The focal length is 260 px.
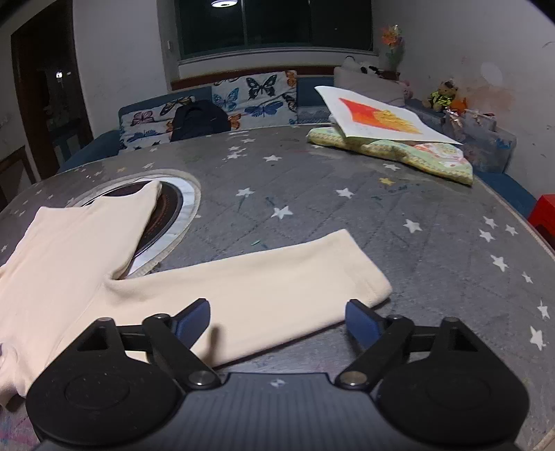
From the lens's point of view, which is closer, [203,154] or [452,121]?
[203,154]

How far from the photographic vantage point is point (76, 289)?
20.4 cm

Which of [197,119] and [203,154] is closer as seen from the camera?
[203,154]

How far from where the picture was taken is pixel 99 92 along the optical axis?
5.023 ft

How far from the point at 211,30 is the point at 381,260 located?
2845mm

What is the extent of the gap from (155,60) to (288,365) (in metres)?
2.256

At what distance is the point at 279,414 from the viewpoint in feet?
0.146

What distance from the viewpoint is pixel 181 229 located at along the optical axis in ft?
0.944

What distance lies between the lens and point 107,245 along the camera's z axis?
10.22 inches

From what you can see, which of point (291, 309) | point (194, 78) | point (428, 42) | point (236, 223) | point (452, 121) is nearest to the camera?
point (291, 309)

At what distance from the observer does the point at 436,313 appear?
0.174m

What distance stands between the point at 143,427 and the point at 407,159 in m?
0.465

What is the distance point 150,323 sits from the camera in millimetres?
85

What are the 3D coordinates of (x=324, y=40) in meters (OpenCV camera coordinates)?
(0.503, -2.126, 2.116)

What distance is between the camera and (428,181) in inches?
13.62

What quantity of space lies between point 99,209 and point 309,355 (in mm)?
371

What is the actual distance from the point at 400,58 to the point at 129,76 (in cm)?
241.2

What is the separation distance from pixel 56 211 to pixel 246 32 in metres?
2.648

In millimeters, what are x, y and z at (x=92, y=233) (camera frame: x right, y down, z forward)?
(-249, -10, 283)

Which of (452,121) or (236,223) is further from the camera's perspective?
(452,121)

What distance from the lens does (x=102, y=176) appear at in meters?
0.470

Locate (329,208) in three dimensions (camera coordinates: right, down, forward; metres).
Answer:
(0.061, -0.037, 0.298)

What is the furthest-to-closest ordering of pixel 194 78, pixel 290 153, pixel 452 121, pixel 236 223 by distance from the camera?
pixel 194 78
pixel 452 121
pixel 290 153
pixel 236 223
